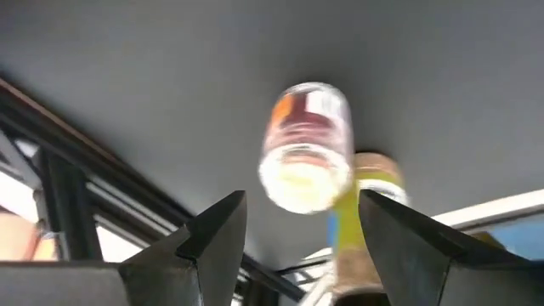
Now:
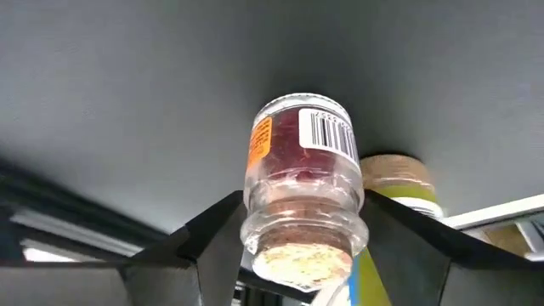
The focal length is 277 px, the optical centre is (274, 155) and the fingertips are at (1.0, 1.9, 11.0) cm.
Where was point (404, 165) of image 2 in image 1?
[379, 159]
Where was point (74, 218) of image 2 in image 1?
[132, 194]
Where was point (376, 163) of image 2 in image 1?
[359, 157]
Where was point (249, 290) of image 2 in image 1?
[251, 283]
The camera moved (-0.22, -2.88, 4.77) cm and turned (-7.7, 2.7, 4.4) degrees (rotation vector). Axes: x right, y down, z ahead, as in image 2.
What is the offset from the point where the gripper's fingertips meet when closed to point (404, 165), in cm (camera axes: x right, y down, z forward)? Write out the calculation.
Same point in image 1: (379, 159)
Lens distortion: small
Corrected for the turn = (379, 159) rotated by (7.7, -2.7, -4.4) degrees = (364, 114)
Disparity in y = 114 - 165 = -51 px
Pixels from centre = 114 - 155 = -41 px
Depth = (focal length × move down - pixels from centre × move ahead) / disparity = (277 × (-2.88) - (-41) × 4.77) / (-51) = (-797.76 - (-195.57)) / (-51) = -602.19 / (-51) = 11.8 cm
Right of the camera = (x - centre x) × depth / focal length = (404 - 274) × 11.8 / 277 = 5.5 cm
Down from the camera = (y - centre y) × depth / focal length = (165 - 155) × 11.8 / 277 = 0.4 cm
From the fingertips = (right, down, depth) - fingertips = (5.5, 0.4, 11.8) - (1.0, 1.9, 11.0) = (4.5, -1.5, 0.8) cm
Is that point where the fingertips would close? maybe
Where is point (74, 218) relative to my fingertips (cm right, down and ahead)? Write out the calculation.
Same point in image 1: (132, 194)
Lens distortion: small
Corrected for the turn = (132, 194) rotated by (7.7, -2.7, -4.4) degrees = (119, 168)
Disparity in y = 168 - 218 = -50 px
Pixels from centre = 168 - 155 = 13 px
Depth = (focal length × move down - pixels from centre × move ahead) / disparity = (277 × (-2.88) - 13 × 4.77) / (-50) = (-797.76 - 62.01) / (-50) = -859.77 / (-50) = 17.2 cm
Right of the camera ≈ -12.6 cm
Down from the camera ≈ 4.0 cm
From the fingertips = (right, down, depth) - fingertips = (-12.6, 4.0, 17.2) - (1.0, 1.9, 11.0) = (-13.6, 2.1, 6.2) cm
Is that point where the fingertips would close? no
